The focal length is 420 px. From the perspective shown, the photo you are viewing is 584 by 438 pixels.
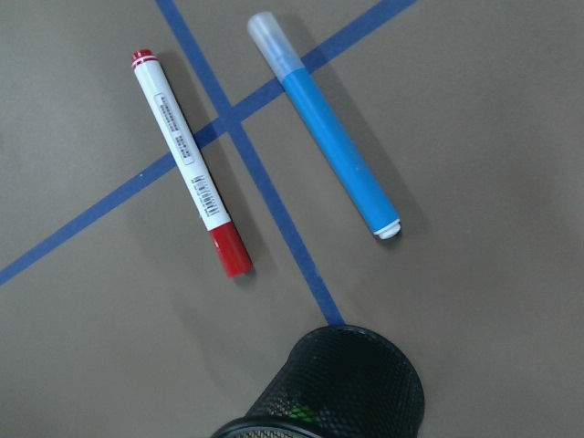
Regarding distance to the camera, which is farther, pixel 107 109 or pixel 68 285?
pixel 68 285

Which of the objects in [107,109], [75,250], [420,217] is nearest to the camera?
[420,217]

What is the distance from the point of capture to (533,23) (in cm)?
18.6

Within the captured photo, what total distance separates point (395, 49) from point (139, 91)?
0.159 meters

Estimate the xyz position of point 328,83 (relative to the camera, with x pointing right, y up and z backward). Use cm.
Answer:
(1.9, 7.1, -22.3)

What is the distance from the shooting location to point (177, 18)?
0.814ft

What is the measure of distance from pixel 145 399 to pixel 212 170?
7.10 inches

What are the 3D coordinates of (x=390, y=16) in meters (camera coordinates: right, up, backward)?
(0.048, 0.099, -0.207)

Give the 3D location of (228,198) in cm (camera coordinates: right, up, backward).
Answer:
(-3.9, 1.2, -25.6)

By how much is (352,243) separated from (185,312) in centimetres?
12.6

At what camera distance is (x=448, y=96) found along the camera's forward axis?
20.3cm

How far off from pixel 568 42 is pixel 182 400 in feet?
1.006

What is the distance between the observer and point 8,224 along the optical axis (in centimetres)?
33.0

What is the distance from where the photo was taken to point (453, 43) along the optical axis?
199mm

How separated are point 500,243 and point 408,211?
4.6 centimetres

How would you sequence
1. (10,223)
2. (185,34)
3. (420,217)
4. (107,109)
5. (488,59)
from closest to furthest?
(488,59)
(420,217)
(185,34)
(107,109)
(10,223)

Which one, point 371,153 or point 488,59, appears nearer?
point 488,59

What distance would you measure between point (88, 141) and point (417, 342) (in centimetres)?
24.6

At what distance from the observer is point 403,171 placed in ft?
0.711

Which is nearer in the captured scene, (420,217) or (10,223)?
(420,217)

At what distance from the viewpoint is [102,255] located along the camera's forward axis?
0.983 feet

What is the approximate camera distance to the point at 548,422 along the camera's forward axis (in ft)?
0.695

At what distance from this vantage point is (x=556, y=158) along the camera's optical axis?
0.630ft
